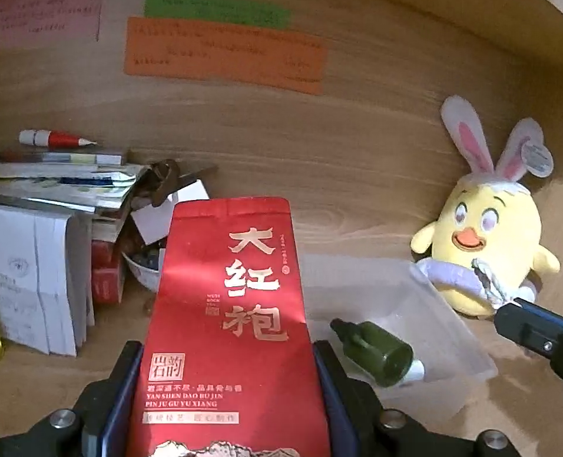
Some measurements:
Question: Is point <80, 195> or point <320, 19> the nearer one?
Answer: Point <80, 195>.

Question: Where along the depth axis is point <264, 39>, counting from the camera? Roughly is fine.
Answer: 334 mm.

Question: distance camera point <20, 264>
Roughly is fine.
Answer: 209 mm.

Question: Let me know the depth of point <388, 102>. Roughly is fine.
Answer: 401 mm.

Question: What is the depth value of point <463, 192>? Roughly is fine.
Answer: 421 mm.

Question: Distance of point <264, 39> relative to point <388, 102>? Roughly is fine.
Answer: 163 mm.

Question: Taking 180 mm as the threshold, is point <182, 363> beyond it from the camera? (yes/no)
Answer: No.

